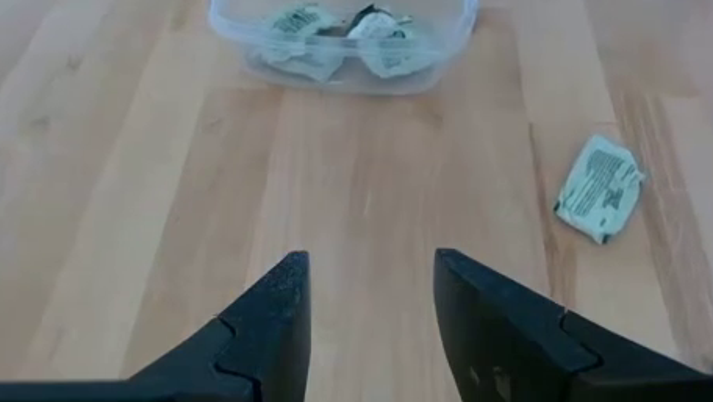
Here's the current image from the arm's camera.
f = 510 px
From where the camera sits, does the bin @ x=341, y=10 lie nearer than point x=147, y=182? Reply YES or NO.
NO
